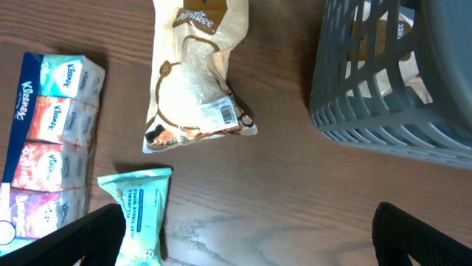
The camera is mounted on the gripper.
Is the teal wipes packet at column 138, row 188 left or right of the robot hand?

Left.

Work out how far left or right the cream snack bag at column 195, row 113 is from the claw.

Left 5.4 cm.

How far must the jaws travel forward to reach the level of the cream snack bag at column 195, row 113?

22.1 cm.

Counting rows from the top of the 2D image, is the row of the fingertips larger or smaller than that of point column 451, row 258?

Smaller.

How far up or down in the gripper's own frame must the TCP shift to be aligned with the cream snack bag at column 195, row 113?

Down 4.2 cm.

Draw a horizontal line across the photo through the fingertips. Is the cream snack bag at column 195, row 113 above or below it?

Above.

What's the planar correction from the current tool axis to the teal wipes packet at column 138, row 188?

Left 12.1 cm / down 11.8 cm.

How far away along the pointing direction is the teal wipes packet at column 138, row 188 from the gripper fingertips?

16.2 cm.

